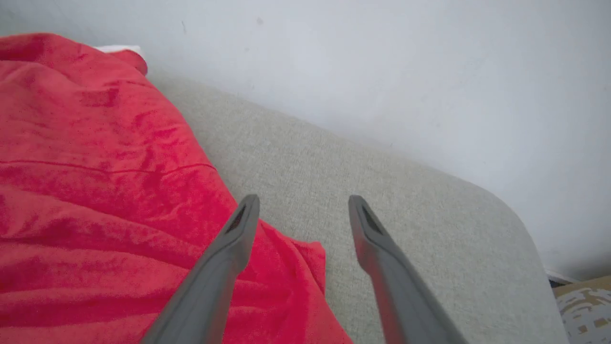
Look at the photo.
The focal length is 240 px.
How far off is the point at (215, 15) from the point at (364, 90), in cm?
Straight line: 24.5 centimeters.
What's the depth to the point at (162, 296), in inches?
The depth is 4.9 inches.
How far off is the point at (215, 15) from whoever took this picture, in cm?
About 33.4 centimeters.
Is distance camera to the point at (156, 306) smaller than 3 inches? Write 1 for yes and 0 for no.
0
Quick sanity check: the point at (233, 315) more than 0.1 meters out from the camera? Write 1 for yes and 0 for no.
1
